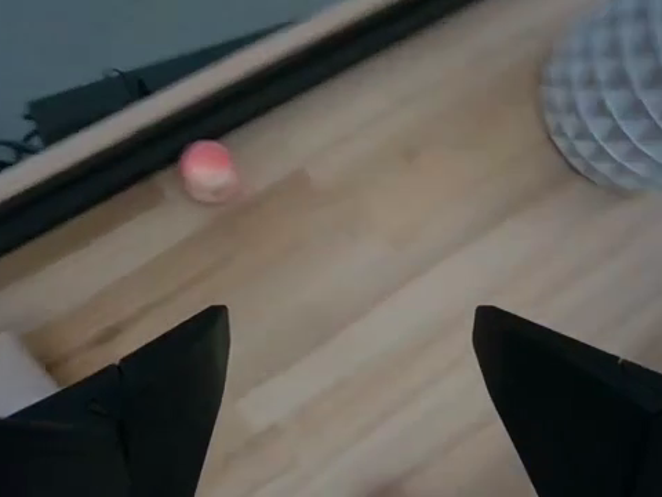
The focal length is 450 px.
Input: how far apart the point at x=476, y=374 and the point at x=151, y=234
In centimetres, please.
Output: 20.7
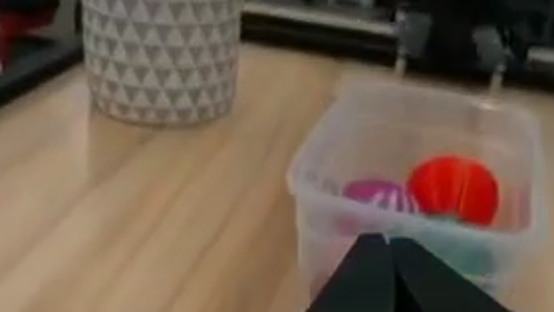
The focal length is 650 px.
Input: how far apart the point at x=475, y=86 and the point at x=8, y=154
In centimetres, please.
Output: 48.0
